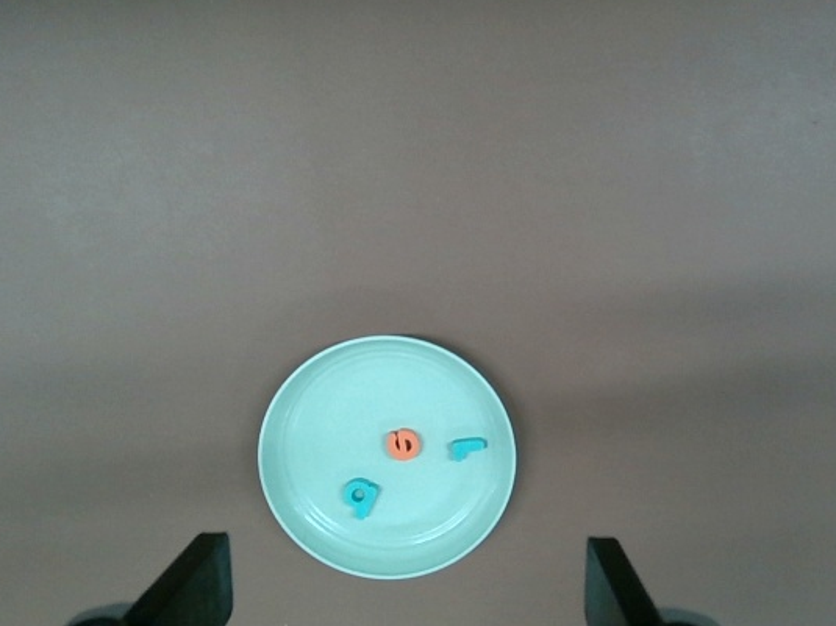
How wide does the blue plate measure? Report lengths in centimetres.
19.6
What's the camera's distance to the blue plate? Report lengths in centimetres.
49.4
